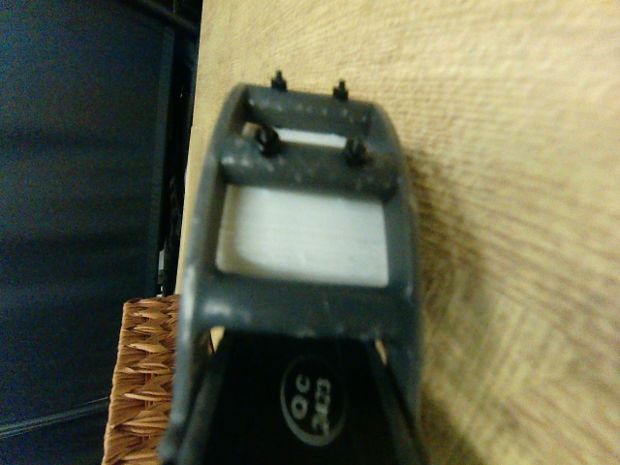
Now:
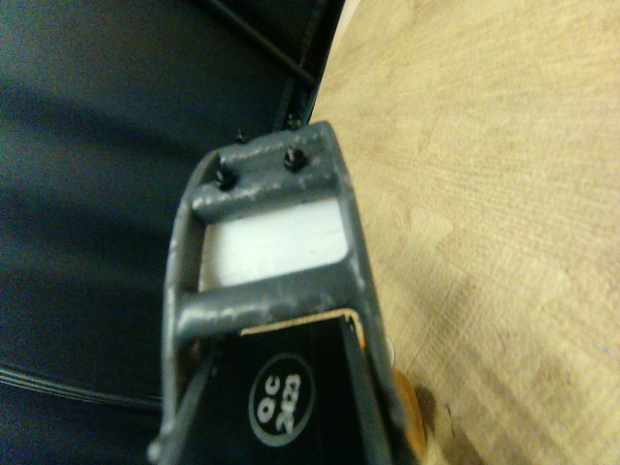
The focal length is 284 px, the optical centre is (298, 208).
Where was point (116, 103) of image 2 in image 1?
out of view
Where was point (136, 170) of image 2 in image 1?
[25, 155]
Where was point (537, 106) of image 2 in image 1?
[276, 37]
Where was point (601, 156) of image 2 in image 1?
[294, 69]
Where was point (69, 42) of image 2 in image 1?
out of view
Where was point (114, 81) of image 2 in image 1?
out of view
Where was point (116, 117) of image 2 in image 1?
out of view
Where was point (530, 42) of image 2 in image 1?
out of view
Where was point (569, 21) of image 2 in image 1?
out of view
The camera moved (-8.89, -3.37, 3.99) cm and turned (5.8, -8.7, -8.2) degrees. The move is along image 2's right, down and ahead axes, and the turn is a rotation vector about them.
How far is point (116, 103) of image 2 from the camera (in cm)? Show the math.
Same point in image 1: out of view, so can't triangulate
Depth by eye ~ 47.7 cm
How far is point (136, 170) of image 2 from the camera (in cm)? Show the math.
Same point in image 1: (25, 155)
Lens distortion: too large to triangulate
Depth by eye ~ 50.5 cm
